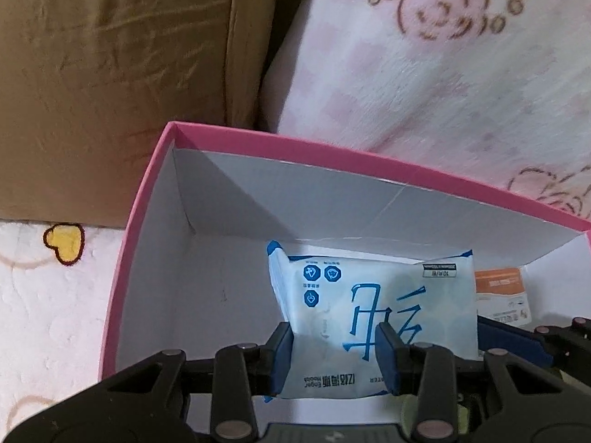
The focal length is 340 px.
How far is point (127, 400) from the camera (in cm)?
6.3
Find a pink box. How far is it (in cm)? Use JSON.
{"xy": [138, 252], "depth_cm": 12.1}
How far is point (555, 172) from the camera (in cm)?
17.9
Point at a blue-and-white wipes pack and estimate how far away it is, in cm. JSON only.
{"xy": [375, 316], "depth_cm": 15.1}
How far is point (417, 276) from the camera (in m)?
0.162
